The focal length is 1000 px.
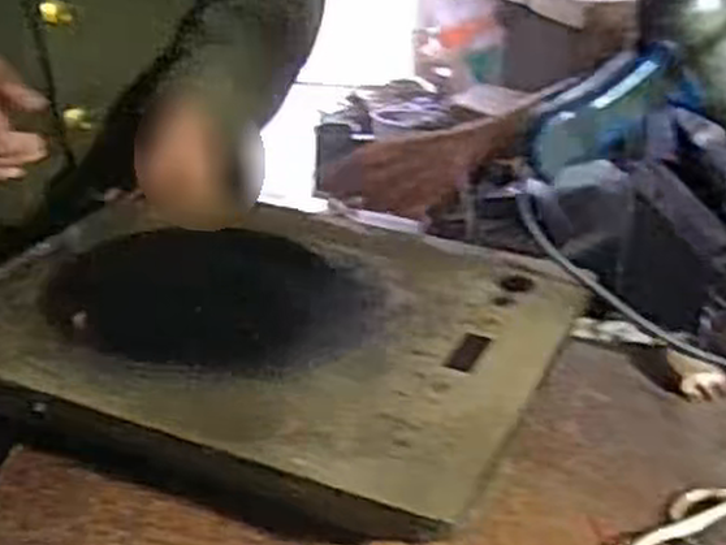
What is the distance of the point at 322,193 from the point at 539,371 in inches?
94.96

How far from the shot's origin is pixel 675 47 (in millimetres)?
595

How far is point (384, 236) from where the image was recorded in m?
0.71

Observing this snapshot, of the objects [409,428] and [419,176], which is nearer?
[409,428]

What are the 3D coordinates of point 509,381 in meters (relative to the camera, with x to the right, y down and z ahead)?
(0.076, 0.057, 0.522)

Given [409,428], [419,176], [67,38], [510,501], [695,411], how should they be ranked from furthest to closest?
[419,176], [67,38], [695,411], [510,501], [409,428]

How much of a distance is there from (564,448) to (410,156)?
172.8cm

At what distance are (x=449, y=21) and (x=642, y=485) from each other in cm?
227.8

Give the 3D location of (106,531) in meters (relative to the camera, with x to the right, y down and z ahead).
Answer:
(-0.127, 0.128, 0.485)

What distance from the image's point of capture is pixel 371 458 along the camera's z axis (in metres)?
0.46

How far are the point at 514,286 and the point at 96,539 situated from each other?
0.29 m

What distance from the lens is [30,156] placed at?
2.192 ft

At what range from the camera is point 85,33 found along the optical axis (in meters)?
0.85

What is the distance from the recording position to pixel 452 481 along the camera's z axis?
1.459ft

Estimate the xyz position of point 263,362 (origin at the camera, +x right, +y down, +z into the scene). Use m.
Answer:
(-0.053, 0.048, 0.529)

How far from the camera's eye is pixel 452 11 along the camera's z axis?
2.66 metres

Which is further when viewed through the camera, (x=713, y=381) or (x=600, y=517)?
(x=713, y=381)

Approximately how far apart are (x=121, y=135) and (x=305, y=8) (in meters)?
0.21

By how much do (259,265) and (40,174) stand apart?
11.69 inches

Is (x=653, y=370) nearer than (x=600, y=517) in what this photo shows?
No

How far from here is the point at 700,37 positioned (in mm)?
590

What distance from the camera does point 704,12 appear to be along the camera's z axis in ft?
1.92

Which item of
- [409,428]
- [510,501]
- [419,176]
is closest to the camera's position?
[409,428]
